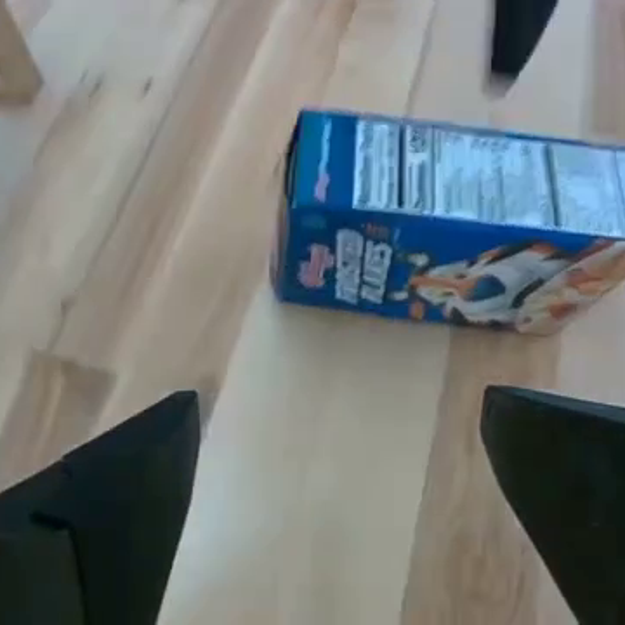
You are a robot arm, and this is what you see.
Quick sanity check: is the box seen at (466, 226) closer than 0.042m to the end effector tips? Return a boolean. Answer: False
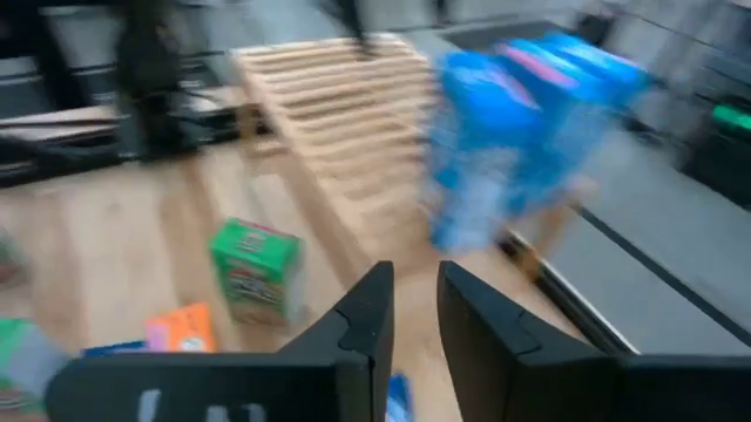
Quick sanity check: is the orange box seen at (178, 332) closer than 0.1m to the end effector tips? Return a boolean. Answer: False
